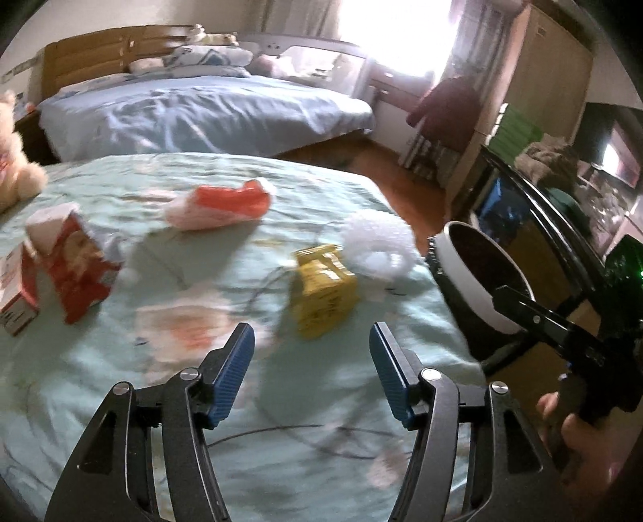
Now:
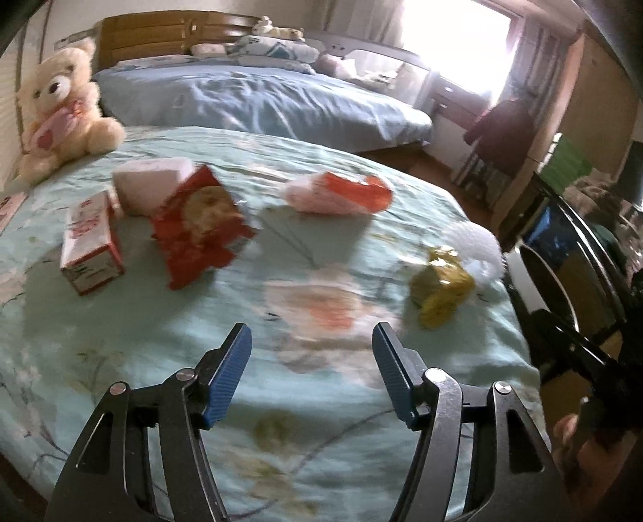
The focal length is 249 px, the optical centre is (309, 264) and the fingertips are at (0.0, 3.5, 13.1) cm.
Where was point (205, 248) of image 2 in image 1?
[84, 285]
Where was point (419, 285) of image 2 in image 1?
[291, 293]
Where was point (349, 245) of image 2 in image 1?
[224, 258]
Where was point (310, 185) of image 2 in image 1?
[183, 203]
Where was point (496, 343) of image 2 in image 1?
[412, 342]
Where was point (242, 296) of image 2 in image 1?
[119, 324]
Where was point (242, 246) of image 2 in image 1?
[113, 279]
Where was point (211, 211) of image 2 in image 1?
[83, 252]
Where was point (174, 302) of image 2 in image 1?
[70, 335]
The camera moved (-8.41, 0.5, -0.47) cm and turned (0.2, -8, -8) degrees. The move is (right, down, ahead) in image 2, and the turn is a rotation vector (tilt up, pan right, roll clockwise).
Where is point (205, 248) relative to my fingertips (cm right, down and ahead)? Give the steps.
Same point in image 1: (84, 285)
Lens distortion: too large to triangulate
Estimated depth ≈ 16.0 cm
Right of the camera ≈ -7.1 cm
Down from the camera ≈ -1.1 cm
From the fingertips = (right, down, depth) − fingertips = (-7.1, -1.1, 16.0) − (0.0, 3.5, 13.1) = (-7.1, -4.6, 2.9) cm
Between the fingers? no
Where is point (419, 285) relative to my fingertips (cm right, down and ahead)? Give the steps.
Same point in image 1: (291, 293)
Lens distortion: too large to triangulate
Estimated depth ≈ 19.9 cm
Right of the camera ≈ 9.5 cm
Down from the camera ≈ 1.8 cm
From the fingertips = (right, down, depth) − fingertips = (9.5, 1.8, 19.9) − (0.0, 3.5, 13.1) = (9.5, -1.7, 6.8) cm
Between the fingers? no
